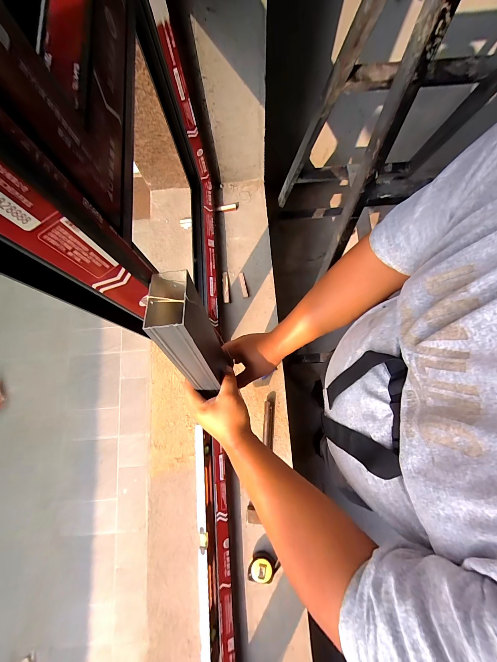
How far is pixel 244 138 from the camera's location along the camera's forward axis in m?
0.866

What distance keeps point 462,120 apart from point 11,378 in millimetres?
2766

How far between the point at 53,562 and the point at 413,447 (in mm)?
2564

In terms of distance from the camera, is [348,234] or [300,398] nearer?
[348,234]

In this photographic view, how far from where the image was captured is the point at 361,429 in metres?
0.334

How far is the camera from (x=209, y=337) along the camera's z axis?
0.528 meters

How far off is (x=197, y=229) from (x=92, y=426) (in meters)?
1.737

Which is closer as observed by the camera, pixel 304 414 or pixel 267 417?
pixel 267 417

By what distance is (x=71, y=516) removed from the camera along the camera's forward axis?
1.837 meters

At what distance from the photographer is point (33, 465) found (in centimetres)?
189.4

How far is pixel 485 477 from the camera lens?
17.0 cm

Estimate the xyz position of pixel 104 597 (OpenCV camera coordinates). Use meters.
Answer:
(-0.903, 1.679, 1.670)

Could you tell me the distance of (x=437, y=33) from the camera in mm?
294

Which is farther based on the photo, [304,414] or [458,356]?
[304,414]

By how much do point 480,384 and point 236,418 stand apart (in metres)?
0.309

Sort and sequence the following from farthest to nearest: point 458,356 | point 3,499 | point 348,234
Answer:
point 3,499
point 348,234
point 458,356

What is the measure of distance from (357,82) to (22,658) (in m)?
3.210

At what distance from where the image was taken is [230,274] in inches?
37.93

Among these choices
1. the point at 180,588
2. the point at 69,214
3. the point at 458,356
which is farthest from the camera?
the point at 180,588

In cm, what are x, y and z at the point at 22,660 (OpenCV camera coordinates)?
(-140.7, 205.5, 165.3)

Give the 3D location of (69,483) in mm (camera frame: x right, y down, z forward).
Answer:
(-1273, 1085, 1886)

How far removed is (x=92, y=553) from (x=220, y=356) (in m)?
2.104

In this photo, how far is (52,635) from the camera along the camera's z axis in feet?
5.520
